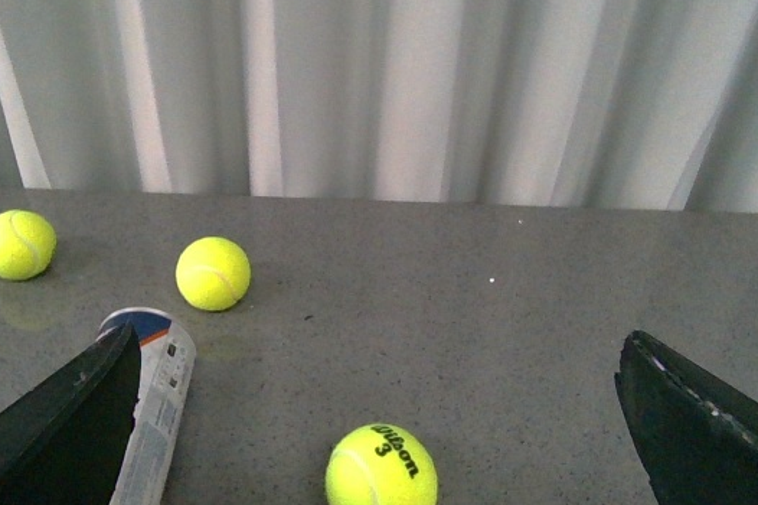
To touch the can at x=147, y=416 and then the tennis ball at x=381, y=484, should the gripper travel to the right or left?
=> right
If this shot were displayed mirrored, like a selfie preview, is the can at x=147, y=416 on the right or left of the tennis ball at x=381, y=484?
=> right
